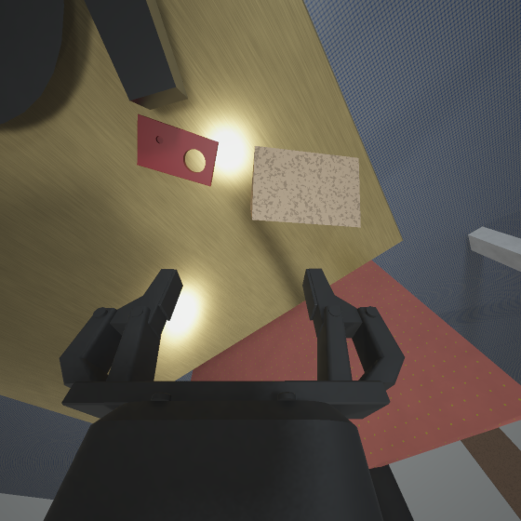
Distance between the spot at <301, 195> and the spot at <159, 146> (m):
0.157 m
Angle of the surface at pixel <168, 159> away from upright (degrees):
90°
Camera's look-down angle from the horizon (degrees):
60°
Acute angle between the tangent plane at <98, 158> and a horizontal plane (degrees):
0°
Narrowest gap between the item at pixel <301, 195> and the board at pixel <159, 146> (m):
0.039 m
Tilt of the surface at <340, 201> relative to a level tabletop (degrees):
36°
